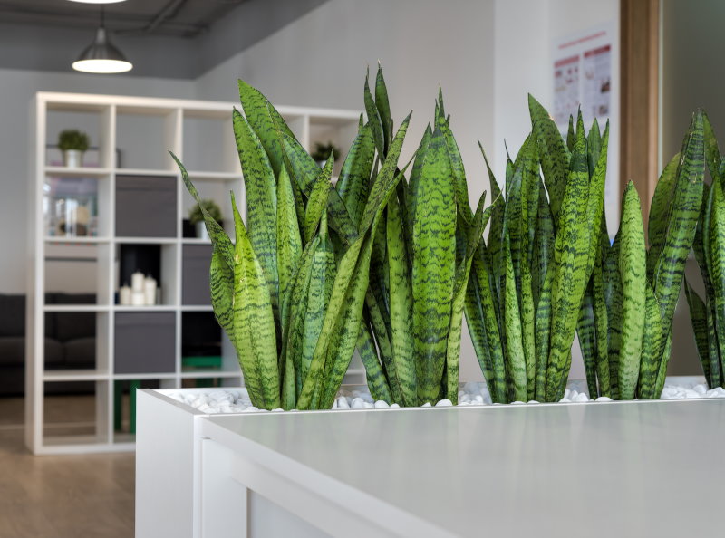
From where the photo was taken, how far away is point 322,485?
689mm

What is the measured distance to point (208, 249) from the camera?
4.70 metres

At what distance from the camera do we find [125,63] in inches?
231

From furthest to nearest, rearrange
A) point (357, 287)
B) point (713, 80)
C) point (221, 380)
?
point (221, 380), point (713, 80), point (357, 287)

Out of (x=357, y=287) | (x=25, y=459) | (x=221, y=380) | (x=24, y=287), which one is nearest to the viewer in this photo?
(x=357, y=287)

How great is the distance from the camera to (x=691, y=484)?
25.8 inches

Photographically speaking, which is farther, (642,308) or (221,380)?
(221,380)

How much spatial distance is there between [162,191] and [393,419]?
147 inches

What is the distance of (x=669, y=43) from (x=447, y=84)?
1334mm

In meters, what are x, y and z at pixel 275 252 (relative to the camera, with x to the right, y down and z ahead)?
(-0.12, -0.02, 1.29)

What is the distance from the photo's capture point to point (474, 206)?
4578 mm

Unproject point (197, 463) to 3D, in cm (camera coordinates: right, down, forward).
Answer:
(-17, 20, 97)

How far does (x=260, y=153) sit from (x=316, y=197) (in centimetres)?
12

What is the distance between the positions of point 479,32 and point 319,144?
119 centimetres

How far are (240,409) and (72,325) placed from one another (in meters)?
6.57

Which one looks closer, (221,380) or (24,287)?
(221,380)

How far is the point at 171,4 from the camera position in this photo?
718 centimetres

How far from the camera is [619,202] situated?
12.3 ft

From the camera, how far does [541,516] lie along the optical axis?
1.84 feet

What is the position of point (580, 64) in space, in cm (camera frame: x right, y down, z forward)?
(92, -86, 396)

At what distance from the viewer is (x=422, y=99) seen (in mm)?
4887

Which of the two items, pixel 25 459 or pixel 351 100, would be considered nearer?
pixel 25 459

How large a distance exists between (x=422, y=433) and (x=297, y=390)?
411 millimetres
